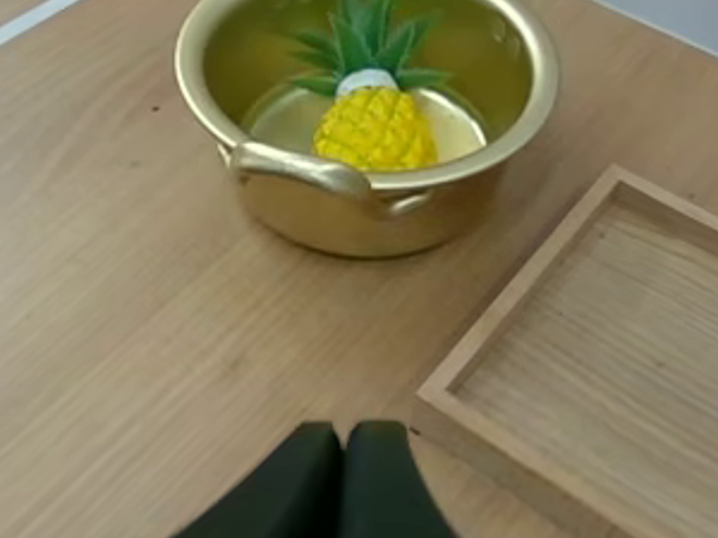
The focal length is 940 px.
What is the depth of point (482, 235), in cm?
43.8
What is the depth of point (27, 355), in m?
0.37
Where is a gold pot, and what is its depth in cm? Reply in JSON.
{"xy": [238, 63], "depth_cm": 44.1}
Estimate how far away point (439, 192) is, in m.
0.38
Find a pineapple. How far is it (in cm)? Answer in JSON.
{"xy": [376, 127], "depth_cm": 39.1}
